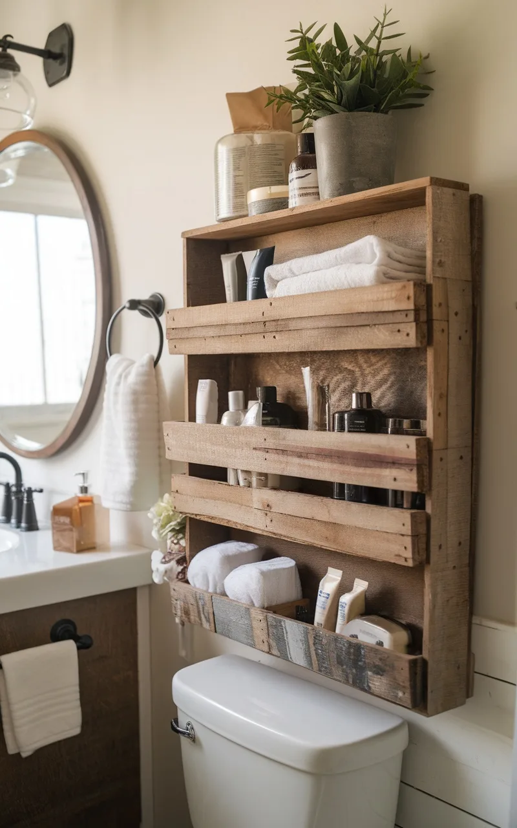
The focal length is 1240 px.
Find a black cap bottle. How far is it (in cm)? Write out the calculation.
Position in the image: (358, 424)
Endpoints: (354, 502), (362, 391)
Span in pixels = √((362 - 354)² + (502 - 391)²) = 111 px
True span ≈ 18.2 cm
Depth = focal length · true span / span in pixels = 1240 · 18.2 / 111 = 203.3 cm
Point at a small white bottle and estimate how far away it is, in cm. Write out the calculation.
Position in the image: (234, 420)
Endpoints: (232, 485), (235, 391)
Span in pixels = √((235 - 232)² + (485 - 391)²) = 94 px
True span ≈ 17.4 cm
Depth = focal length · true span / span in pixels = 1240 · 17.4 / 94 = 229.5 cm
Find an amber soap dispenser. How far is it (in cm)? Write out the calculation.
Position in the image: (74, 521)
Endpoints: (68, 552), (84, 471)
Span in pixels = √((84 - 68)² + (552 - 471)²) = 83 px
True span ≈ 18.2 cm
Depth = focal length · true span / span in pixels = 1240 · 18.2 / 83 = 271.9 cm
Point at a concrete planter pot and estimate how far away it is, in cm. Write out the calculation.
Position in the image: (354, 151)
Endpoints: (319, 194), (389, 114)
Span in pixels = √((389 - 319)² + (194 - 114)²) = 106 px
True span ≈ 17.2 cm
Depth = focal length · true span / span in pixels = 1240 · 17.2 / 106 = 201.2 cm
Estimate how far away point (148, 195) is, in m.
2.703
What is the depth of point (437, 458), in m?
1.926
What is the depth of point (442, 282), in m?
1.919
